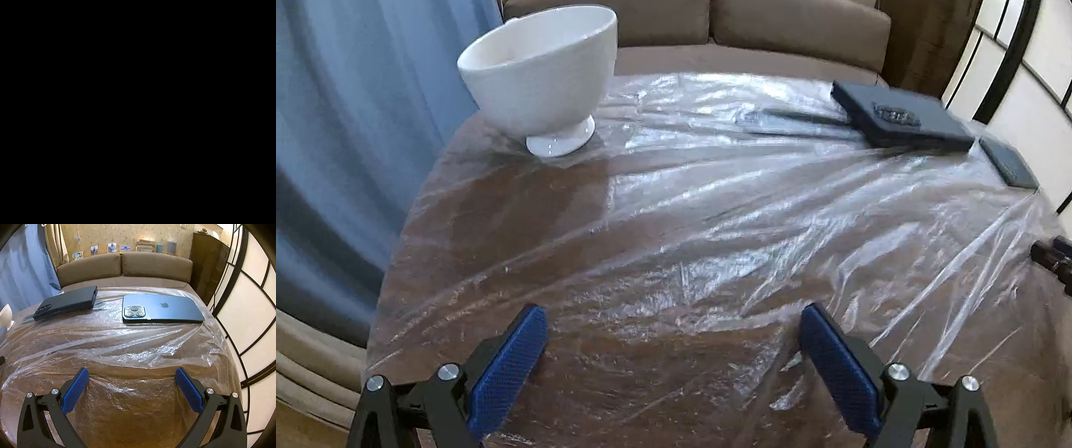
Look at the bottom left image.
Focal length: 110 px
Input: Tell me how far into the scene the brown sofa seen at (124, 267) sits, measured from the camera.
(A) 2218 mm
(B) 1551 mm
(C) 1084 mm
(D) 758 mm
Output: C
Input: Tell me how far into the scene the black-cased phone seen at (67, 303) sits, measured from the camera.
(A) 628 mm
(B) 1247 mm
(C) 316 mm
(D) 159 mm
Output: D
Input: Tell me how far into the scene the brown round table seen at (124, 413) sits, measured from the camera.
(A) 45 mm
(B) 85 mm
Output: B
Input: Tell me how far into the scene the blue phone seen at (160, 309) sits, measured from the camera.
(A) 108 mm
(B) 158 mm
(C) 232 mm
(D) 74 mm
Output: B
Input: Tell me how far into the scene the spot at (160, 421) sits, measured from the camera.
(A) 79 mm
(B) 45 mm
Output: A
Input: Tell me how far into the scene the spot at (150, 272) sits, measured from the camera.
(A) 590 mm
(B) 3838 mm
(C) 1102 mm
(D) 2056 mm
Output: C
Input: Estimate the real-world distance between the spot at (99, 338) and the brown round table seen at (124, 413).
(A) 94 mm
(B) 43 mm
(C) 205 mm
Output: A
